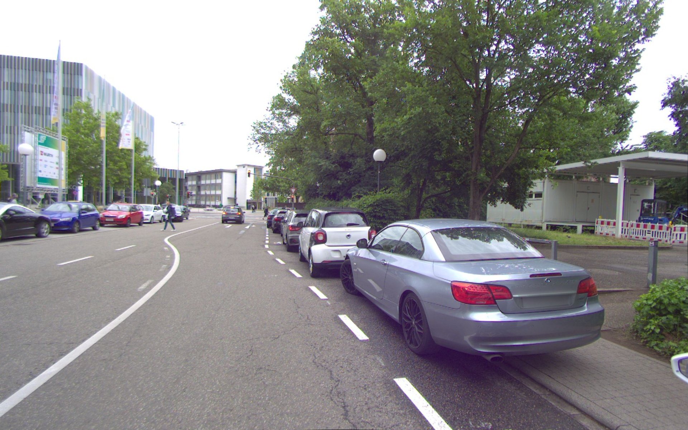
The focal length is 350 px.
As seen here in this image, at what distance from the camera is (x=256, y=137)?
33.1m

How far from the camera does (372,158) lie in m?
17.9

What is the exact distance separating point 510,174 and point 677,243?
10921mm

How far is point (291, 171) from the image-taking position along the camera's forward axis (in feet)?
244

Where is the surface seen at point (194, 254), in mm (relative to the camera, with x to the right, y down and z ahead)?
(-4253, 1002, 9877)

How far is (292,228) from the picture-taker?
12.4m

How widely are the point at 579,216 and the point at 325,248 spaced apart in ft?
86.2

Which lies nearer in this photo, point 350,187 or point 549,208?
point 350,187

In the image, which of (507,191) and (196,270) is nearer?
(196,270)

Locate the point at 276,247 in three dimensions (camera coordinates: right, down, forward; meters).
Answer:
(-2.45, 1.00, 12.35)

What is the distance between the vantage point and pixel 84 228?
1740 cm

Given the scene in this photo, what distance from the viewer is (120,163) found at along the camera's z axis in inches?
1544

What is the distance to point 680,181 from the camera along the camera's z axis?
2974cm

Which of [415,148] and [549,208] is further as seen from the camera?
[549,208]

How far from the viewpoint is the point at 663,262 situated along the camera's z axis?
1097 cm

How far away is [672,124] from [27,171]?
46.5 metres

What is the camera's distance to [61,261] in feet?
26.2

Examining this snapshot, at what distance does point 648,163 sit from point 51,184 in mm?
36993

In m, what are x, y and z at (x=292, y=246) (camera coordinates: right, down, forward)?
(-1.96, 1.00, 12.67)

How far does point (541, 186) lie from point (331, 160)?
15.9 m

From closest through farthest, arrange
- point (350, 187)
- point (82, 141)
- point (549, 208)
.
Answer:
point (350, 187) < point (549, 208) < point (82, 141)

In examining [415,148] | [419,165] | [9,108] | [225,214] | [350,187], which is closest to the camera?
[419,165]

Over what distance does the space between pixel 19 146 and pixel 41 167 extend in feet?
15.4
